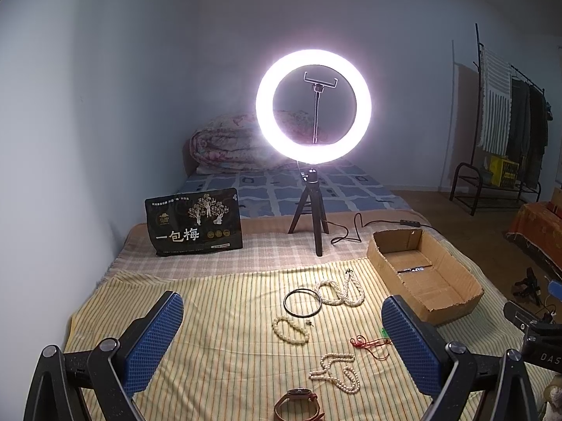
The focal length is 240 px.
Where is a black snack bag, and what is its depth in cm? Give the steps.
Position in the image: (194, 222)
Edge pixels: (190, 193), (197, 253)
Apparent size = √((197 − 190)² + (253 − 193)²) = 60 px
Real size ≈ 14.8 cm
Depth = focal length × real size / apparent size = 240 × 14.8 / 60 = 59.2 cm
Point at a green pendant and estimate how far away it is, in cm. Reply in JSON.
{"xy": [370, 340], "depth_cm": 34.6}
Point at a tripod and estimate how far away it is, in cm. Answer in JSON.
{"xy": [315, 193], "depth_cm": 56.5}
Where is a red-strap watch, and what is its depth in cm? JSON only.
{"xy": [297, 407], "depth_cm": 25.5}
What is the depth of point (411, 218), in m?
0.751
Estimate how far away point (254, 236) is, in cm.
65.4
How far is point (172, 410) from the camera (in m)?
0.234
